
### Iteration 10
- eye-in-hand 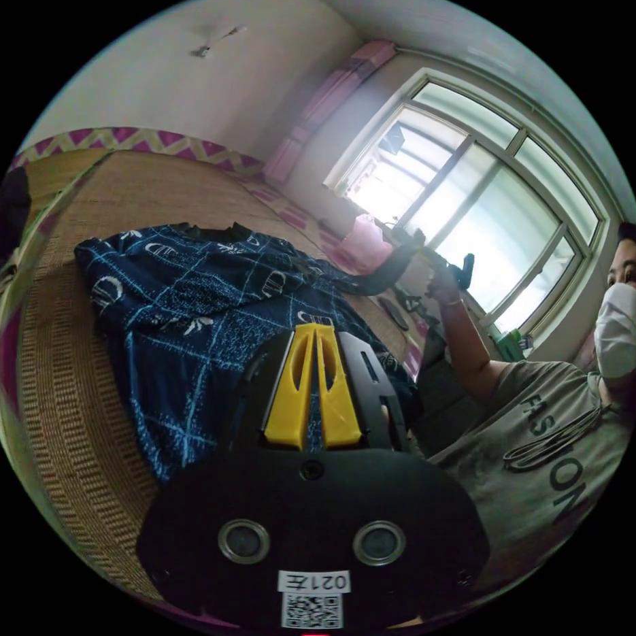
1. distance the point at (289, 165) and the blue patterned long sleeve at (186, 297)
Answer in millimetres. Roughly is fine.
2111 mm.

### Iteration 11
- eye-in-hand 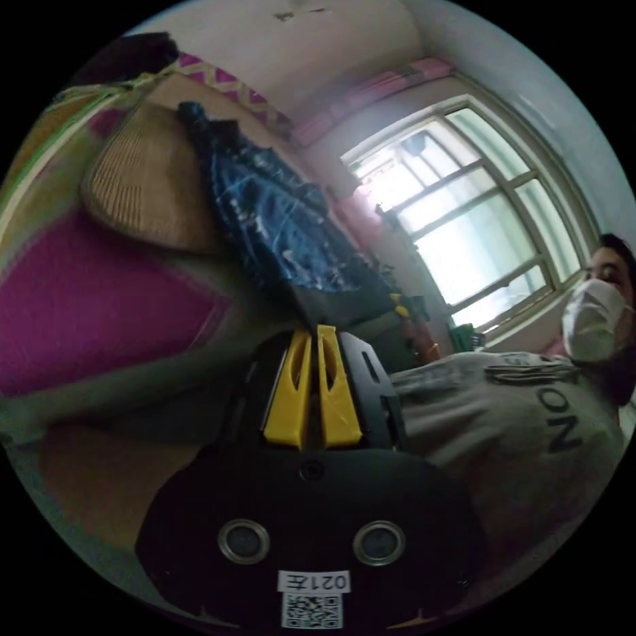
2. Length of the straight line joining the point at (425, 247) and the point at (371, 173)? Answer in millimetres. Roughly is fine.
1011 mm.
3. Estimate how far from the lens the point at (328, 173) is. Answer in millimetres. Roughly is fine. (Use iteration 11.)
1805 mm.
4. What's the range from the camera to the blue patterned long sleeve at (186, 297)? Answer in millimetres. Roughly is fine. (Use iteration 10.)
307 mm.
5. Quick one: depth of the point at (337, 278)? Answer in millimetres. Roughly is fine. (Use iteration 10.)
740 mm.
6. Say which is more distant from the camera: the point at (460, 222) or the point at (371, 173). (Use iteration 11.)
The point at (371, 173).
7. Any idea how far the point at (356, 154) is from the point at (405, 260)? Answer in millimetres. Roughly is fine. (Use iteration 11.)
1309 mm.
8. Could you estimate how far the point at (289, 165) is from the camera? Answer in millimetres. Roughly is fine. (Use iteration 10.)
1686 mm.
